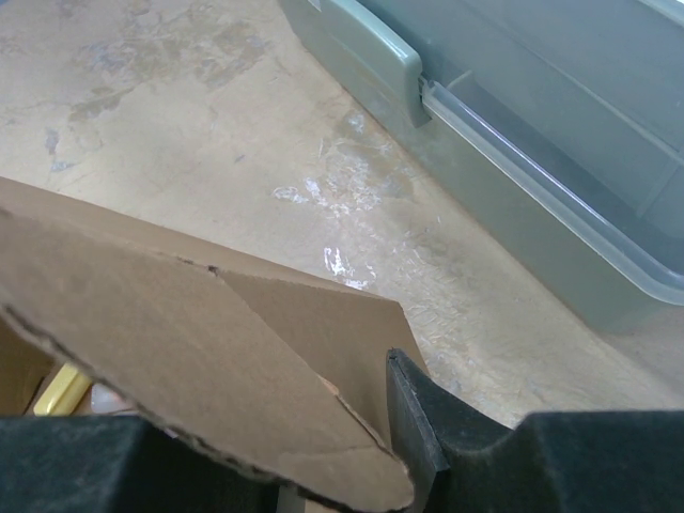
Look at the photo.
**Question:** How much distance separates the camera from the point at (70, 137)?
**Answer:** 0.477 metres

**Question:** How much distance separates the camera from the point at (511, 221)?
**Answer:** 0.275 metres

**Question:** How much distance separates the camera from the point at (467, 359)?
**Answer:** 0.299 metres

